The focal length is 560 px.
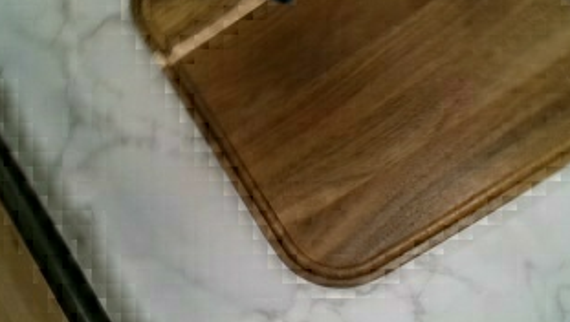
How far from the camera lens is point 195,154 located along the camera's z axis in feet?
1.465

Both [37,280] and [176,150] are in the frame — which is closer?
[37,280]

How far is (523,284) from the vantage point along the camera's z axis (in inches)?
15.75

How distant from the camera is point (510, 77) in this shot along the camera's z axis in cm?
40.0

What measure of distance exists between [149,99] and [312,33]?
5.53 inches

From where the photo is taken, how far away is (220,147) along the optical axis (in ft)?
1.422

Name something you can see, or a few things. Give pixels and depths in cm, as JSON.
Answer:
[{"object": "brown tray", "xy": [429, 107], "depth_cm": 40.8}]

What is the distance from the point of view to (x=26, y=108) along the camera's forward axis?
0.474m

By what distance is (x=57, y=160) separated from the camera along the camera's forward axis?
465 millimetres

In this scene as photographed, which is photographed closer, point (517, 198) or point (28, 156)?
point (517, 198)

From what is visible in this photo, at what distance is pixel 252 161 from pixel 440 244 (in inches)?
5.99

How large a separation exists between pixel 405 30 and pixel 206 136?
0.561 feet

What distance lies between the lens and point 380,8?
0.420 meters

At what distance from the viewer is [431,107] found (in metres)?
0.407

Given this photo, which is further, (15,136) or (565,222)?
(15,136)

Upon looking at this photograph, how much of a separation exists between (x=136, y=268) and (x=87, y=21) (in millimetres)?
205

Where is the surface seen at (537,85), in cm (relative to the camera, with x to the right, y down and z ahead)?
(18.1, -5.4, 39.6)

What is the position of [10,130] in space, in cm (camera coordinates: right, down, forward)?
(-22.4, -2.5, 47.5)
